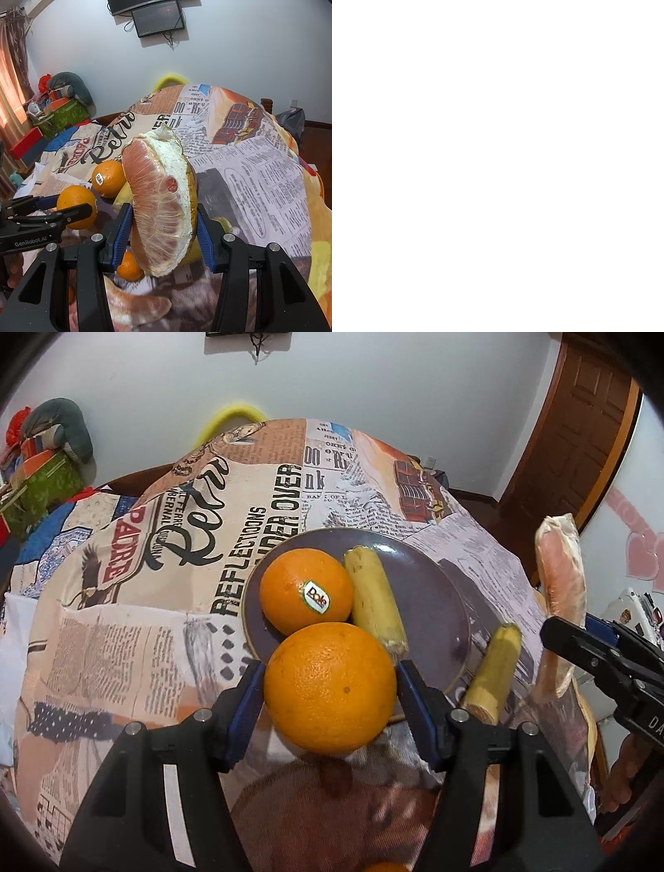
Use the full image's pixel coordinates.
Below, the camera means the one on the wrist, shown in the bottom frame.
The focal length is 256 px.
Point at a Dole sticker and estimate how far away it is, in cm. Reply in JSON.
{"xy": [305, 591], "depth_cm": 15.4}
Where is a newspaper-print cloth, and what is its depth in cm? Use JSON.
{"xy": [124, 623], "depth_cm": 15.7}
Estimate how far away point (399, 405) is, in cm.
113.1
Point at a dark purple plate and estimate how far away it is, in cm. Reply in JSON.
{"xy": [436, 602], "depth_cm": 22.8}
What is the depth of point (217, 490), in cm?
34.1
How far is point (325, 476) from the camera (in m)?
0.410
